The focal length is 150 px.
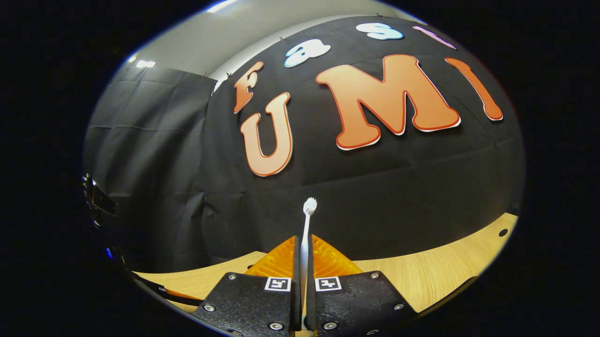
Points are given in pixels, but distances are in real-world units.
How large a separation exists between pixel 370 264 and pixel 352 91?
543 millimetres

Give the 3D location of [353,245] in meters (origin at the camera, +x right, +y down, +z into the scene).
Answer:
(0.141, 0.226, 0.347)

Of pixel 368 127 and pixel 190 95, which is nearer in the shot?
pixel 368 127

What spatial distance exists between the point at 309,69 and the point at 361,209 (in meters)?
0.54

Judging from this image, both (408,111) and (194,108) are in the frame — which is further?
(194,108)

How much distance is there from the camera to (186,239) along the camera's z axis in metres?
0.57

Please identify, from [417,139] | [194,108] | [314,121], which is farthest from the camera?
[194,108]

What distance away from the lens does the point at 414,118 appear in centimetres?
25.6

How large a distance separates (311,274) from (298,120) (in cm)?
44.9

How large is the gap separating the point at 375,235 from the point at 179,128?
1.09 m

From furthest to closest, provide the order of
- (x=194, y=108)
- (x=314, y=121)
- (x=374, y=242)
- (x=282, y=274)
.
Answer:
(x=194, y=108), (x=314, y=121), (x=374, y=242), (x=282, y=274)

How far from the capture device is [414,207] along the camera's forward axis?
0.873 ft

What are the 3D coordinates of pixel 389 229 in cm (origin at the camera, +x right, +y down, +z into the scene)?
(21.6, 15.7, 29.6)

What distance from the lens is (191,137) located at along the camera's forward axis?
703mm

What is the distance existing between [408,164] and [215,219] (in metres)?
0.86

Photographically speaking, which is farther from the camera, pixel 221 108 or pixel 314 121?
pixel 221 108

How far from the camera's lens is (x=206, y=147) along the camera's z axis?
28.50 inches

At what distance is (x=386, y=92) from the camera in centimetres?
28.5

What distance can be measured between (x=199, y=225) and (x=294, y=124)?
786 mm

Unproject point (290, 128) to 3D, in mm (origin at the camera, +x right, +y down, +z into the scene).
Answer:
(-36, -162, 462)

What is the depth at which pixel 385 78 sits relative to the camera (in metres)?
0.28

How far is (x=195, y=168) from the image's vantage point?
0.71 metres

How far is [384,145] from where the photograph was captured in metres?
0.31
